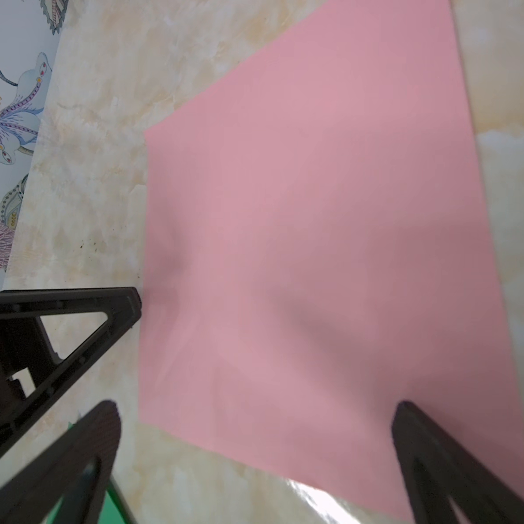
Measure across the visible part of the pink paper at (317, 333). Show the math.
True span ≈ 18.7 cm
Edges: (272, 43), (344, 498)
Span in pixels = √((344 − 272)² + (498 − 43)²) = 461 px
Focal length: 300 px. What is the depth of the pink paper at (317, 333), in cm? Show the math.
Depth = focal length × true span ÷ span in pixels = 300 × 18.7 ÷ 461 = 12.2 cm
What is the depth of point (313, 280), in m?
0.12
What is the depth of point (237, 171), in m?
0.16
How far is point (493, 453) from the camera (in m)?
0.08
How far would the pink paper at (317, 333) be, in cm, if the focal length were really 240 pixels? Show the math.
Depth = focal length × true span ÷ span in pixels = 240 × 18.7 ÷ 461 = 9.7 cm
